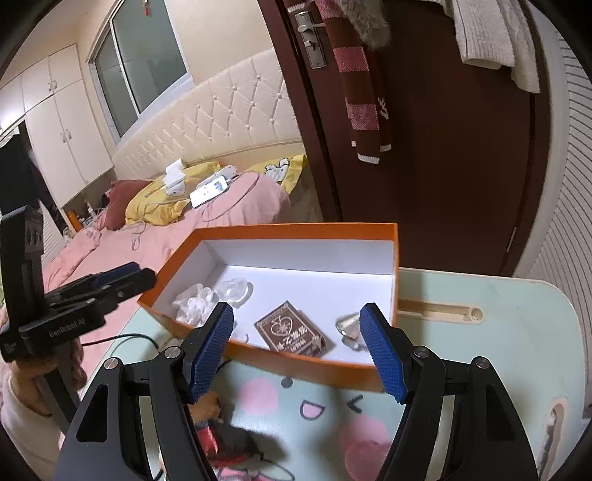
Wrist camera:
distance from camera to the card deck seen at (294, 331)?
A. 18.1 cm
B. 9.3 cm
A. 18.1 cm

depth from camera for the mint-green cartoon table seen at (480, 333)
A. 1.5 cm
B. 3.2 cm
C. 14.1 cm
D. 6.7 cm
C. 14.1 cm

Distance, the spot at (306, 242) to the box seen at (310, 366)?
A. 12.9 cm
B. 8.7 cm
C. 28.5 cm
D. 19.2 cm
A. 12.9 cm

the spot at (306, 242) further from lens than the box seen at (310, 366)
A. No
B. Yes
B. Yes

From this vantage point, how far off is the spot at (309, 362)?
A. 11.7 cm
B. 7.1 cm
A. 11.7 cm

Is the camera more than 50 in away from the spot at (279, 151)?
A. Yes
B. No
B. No

